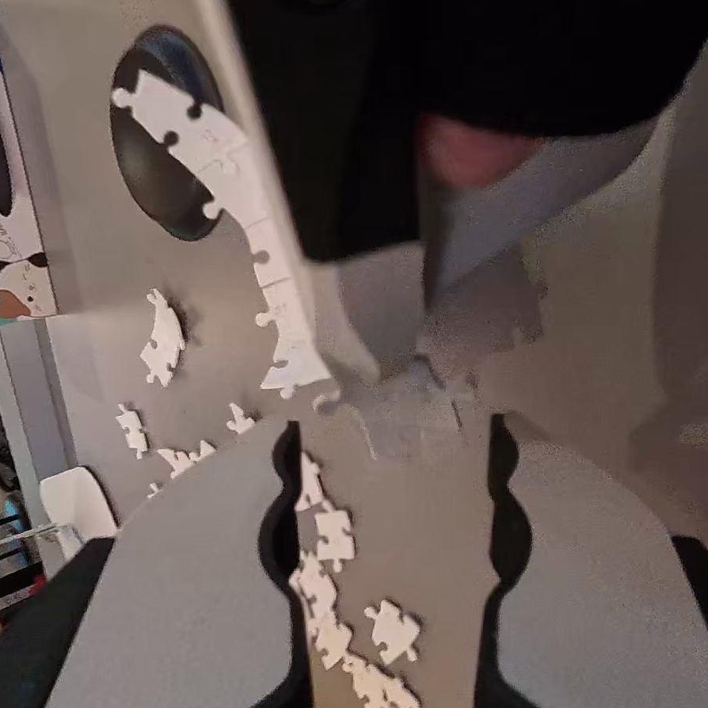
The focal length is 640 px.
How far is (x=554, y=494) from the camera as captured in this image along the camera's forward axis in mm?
97

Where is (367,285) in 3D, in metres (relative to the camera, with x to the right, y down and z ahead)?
(0.002, -0.008, 0.089)

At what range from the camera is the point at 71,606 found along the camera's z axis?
0.079m

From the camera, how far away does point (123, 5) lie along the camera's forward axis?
345mm

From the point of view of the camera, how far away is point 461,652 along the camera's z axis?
0.266 metres

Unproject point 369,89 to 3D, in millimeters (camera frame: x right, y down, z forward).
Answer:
(2, -23, 63)

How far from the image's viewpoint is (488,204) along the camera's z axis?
0.307ft

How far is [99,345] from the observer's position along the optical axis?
46.6cm

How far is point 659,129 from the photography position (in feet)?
0.575

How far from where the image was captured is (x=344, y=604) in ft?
1.064

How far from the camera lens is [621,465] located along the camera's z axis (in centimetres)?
19.7
